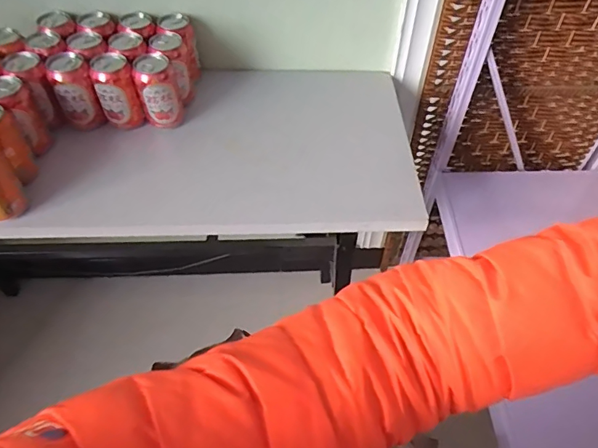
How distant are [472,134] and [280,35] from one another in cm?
49.0

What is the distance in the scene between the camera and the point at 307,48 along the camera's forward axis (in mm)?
991

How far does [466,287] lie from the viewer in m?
0.25

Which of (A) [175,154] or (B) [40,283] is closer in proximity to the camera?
(A) [175,154]

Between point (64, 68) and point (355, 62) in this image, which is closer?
point (64, 68)

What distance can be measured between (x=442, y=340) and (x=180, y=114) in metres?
0.68

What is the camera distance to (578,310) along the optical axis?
229 mm

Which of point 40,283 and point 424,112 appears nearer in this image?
point 424,112

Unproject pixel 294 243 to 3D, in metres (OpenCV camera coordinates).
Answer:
(-0.008, 0.036, 0.878)

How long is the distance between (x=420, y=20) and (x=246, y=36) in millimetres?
337

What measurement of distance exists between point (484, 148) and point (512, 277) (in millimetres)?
947

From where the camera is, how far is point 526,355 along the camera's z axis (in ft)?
0.79

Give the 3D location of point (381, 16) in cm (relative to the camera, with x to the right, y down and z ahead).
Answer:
(17.8, -44.6, 99.6)

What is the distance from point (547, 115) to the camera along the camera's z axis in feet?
3.42

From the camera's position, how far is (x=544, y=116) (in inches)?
41.13

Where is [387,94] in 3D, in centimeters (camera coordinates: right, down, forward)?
(16.6, -24.3, 86.9)

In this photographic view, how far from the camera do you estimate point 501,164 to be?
1135 millimetres

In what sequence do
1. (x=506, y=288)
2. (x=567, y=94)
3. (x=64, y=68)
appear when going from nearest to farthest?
(x=506, y=288)
(x=64, y=68)
(x=567, y=94)

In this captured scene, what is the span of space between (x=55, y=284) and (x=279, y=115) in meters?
1.02

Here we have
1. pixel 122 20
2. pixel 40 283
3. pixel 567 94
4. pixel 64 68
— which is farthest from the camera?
pixel 40 283

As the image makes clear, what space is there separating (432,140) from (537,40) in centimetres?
29.1

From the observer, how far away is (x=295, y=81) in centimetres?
87.0

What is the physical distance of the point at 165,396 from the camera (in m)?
0.22
